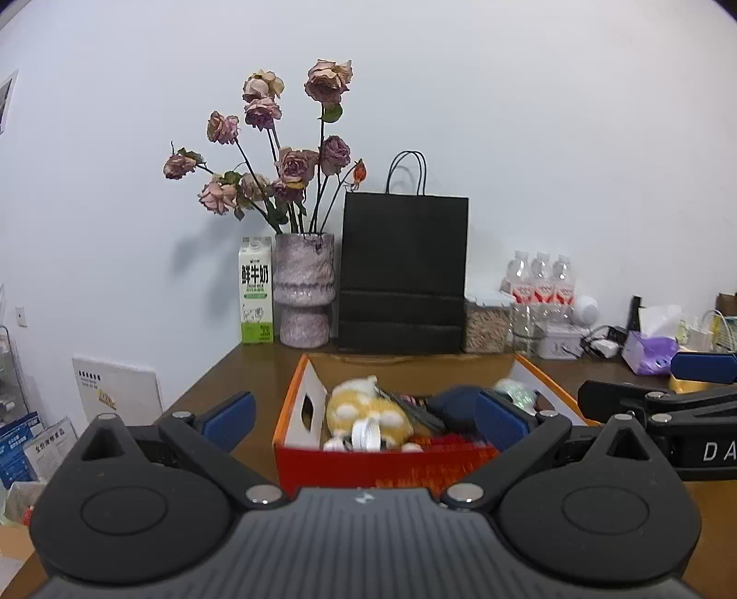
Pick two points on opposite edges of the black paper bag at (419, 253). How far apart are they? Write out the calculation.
Physical size ≈ 24.9 cm
Opposite edges: (342, 251), (465, 255)
Size in pixels = √((465 − 342)² + (255 − 251)²) = 123 px
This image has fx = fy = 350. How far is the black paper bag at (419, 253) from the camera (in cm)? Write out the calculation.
Depth = focal length × physical size ÷ size in pixels = 350 × 24.9 ÷ 123 = 70.9 cm
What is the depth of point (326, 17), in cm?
64.9
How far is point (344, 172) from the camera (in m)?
0.735
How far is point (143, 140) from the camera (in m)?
0.740
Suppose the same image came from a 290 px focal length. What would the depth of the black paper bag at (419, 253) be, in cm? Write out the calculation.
Depth = focal length × physical size ÷ size in pixels = 290 × 24.9 ÷ 123 = 58.7 cm
